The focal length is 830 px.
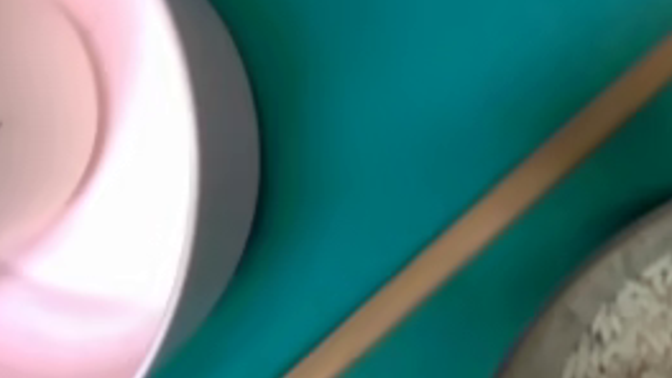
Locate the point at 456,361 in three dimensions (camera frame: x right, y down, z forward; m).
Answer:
(0.024, 0.034, 0.164)

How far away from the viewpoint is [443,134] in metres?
0.16

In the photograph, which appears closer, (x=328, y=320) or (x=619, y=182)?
(x=619, y=182)

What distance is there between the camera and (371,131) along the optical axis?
0.545ft

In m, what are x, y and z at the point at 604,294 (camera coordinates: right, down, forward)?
(0.046, 0.018, 0.139)

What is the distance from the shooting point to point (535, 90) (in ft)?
0.51

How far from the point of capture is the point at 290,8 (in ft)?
0.56

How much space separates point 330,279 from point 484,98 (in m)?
0.05

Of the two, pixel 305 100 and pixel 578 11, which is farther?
pixel 305 100

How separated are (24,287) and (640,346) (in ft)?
0.42

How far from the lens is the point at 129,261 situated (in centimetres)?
18.5

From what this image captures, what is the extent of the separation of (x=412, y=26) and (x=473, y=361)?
0.07 m

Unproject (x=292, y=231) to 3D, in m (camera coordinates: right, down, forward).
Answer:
(-0.008, 0.008, 0.174)

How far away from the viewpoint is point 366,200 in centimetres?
16.8

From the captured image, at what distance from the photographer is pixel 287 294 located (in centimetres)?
17.5

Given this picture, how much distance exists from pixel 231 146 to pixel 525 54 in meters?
0.06

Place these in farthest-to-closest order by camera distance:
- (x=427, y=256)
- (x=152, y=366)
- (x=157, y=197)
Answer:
(x=157, y=197), (x=427, y=256), (x=152, y=366)

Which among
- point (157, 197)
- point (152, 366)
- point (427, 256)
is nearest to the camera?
point (152, 366)

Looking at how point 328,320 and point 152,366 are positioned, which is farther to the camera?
point 328,320

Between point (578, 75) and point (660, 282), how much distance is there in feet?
0.14

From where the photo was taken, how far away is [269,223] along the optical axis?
0.575ft

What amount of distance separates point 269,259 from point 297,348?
1.9 centimetres

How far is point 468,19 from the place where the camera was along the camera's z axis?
158 mm
